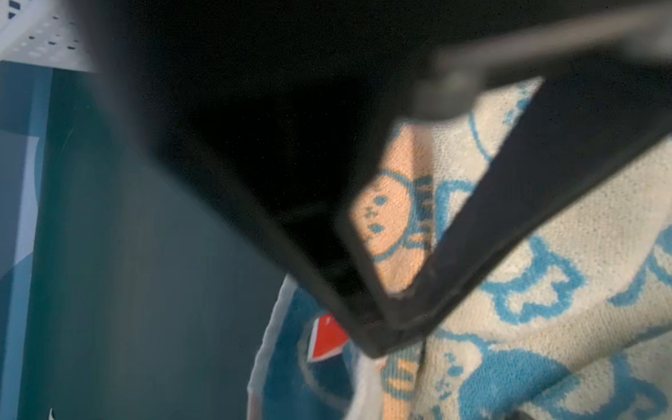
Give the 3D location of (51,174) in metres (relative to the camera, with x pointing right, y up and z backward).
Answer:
(-0.285, 0.033, -0.360)

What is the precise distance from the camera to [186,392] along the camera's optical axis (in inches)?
9.88

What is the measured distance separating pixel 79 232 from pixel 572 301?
1.201 ft

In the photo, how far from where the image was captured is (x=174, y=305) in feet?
0.873

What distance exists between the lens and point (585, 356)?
0.164 meters

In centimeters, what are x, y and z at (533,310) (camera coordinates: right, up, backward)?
(8.3, -4.0, -17.0)

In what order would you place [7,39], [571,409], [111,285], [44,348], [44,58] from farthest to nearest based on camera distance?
[44,348], [111,285], [44,58], [7,39], [571,409]

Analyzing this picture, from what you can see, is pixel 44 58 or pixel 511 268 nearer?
pixel 511 268

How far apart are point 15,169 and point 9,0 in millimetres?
149

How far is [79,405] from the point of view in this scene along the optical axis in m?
0.297

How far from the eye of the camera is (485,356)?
178 mm

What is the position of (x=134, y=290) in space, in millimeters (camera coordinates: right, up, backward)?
(-157, -59, -286)

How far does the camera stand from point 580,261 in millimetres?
166

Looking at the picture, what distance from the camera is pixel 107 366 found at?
28.8 centimetres

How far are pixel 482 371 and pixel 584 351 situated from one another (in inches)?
1.58

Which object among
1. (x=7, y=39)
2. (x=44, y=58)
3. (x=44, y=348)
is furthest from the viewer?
(x=44, y=348)

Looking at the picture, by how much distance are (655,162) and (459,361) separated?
0.108m

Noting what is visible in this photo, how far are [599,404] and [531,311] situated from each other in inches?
1.51

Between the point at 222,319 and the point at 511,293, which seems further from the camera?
the point at 222,319

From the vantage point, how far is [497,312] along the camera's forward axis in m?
0.175

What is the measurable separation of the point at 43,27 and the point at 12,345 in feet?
0.962

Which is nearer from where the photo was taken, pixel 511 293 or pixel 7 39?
pixel 511 293

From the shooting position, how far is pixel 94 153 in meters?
0.332
